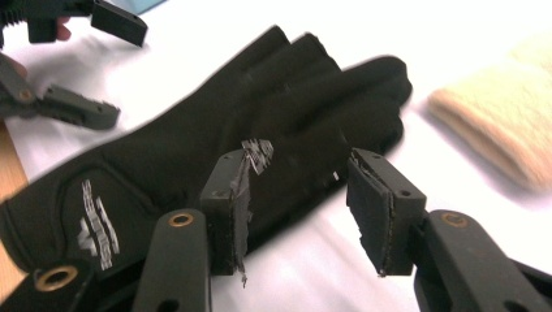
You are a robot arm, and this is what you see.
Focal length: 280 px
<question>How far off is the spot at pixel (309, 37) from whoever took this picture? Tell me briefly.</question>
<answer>About 205mm from the camera.</answer>
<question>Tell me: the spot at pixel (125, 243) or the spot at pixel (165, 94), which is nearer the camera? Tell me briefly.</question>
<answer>The spot at pixel (125, 243) is the nearer one.</answer>
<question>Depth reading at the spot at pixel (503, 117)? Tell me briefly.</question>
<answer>Around 141mm.</answer>
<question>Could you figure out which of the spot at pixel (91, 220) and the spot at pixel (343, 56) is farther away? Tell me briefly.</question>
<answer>the spot at pixel (343, 56)</answer>
